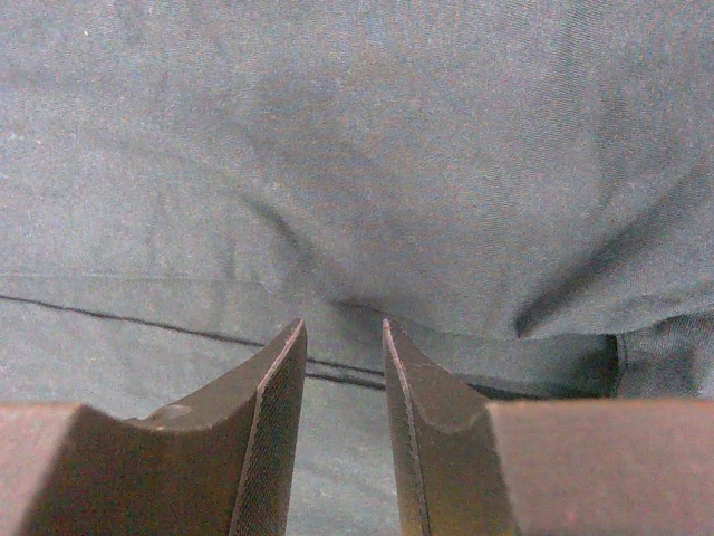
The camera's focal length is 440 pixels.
Query: what depth is the surface at <456, 353> at
Use inches. Reply in plain English.
Result: The distance between the lens and the surface at <456, 353> is 6.3 inches.
Query: Which has the lower depth value, the surface at <457, 298> or the surface at <321, 463>? Reply in plain English.
Result: Between the surface at <457, 298> and the surface at <321, 463>, the lens is nearest to the surface at <457, 298>.
Query: The surface at <18, 51> is further than the surface at <252, 400> by how much (inches)? Reply in plain English.
Result: From the camera, the surface at <18, 51> is more distant than the surface at <252, 400> by 3.1 inches.
Query: Let me know the depth of the surface at <576, 278>. Use inches. Reply in plain English.
Result: Looking through the camera, the surface at <576, 278> is about 5.6 inches away.
Query: I want to know how far the surface at <280, 97> is from the camera. Use inches. Reply in plain English.
Result: Along the camera's viewing axis, the surface at <280, 97> is 5.7 inches out.
